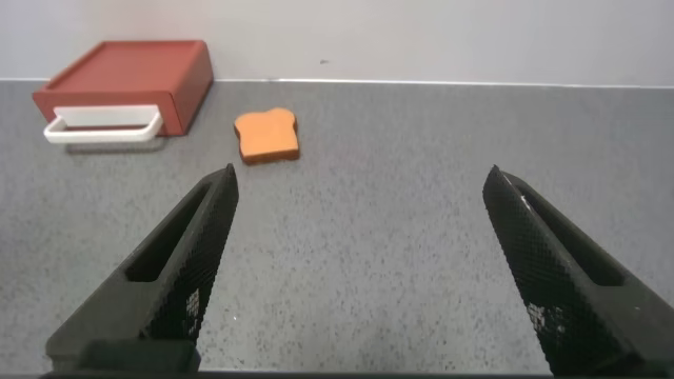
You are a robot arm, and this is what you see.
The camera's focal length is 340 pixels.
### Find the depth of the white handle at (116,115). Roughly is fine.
50 centimeters

